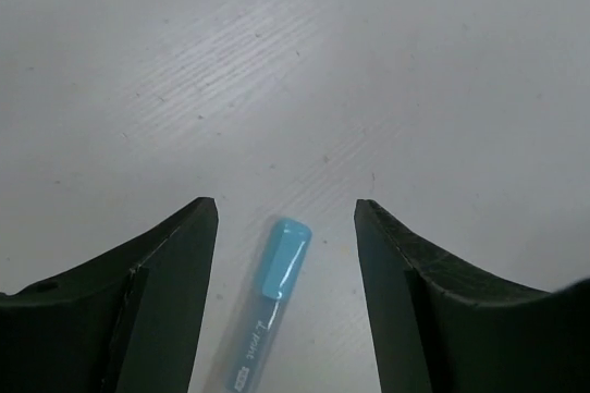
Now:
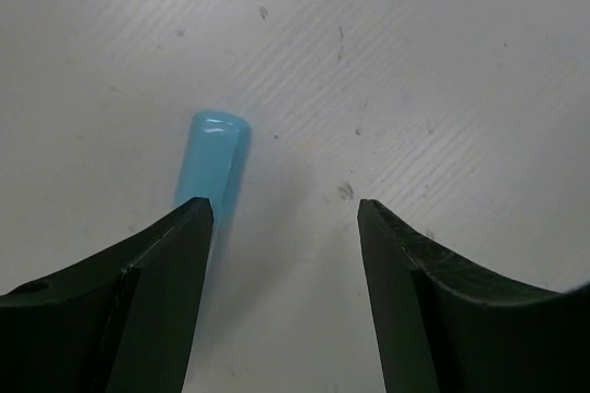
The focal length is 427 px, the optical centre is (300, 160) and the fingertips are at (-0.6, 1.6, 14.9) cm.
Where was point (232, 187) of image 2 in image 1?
[293, 275]
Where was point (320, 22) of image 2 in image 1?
[360, 168]
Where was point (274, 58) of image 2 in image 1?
[330, 188]
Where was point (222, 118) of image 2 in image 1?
[293, 224]
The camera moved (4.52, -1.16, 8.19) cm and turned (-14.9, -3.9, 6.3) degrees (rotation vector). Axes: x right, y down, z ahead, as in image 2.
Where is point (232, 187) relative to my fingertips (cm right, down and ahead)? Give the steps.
In image 1: (293, 275)
Lens distortion: small
Corrected for the turn = (293, 275) rotated by (14.9, 3.9, -6.3) degrees = (328, 160)
Parallax in x = 328 - 232 = 96 px
Pixels from centre = 328 - 300 = 28 px
Depth = (focal length · move right - pixels from centre · move ahead) / parallax = (427 · 4.52 - 28 · 8.19) / 96 = (1930.04 - 229.32) / 96 = 1700.72 / 96 = 17.7 cm
Right of the camera = (x - centre x) · depth / focal length = (232 - 300) · 17.7 / 427 = -2.8 cm
Down from the camera = (y - centre y) · depth / focal length = (187 - 160) · 17.7 / 427 = 1.1 cm
From the fingertips = (right, down, depth) - fingertips = (-2.8, 1.1, 17.7) - (-0.6, 1.6, 14.9) = (-2.2, -0.5, 2.8) cm
Would the fingertips close on that exact spot? no
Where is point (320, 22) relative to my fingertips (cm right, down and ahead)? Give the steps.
In image 1: (360, 168)
Lens distortion: small
Corrected for the turn = (360, 168) rotated by (14.9, 3.9, -6.3) degrees = (387, 46)
Parallax in x = 387 - 320 = 67 px
Pixels from centre = 387 - 300 = 87 px
Depth = (focal length · move right - pixels from centre · move ahead) / parallax = (427 · 4.52 - 87 · 8.19) / 67 = (1930.04 - 712.53) / 67 = 1217.51 / 67 = 18.2 cm
Right of the camera = (x - centre x) · depth / focal length = (320 - 300) · 18.2 / 427 = 0.9 cm
Down from the camera = (y - centre y) · depth / focal length = (22 - 160) · 18.2 / 427 = -5.9 cm
From the fingertips = (right, down, depth) - fingertips = (0.9, -5.9, 18.2) - (-0.6, 1.6, 14.9) = (1.5, -7.5, 3.3) cm
Would the fingertips close on that exact spot? no
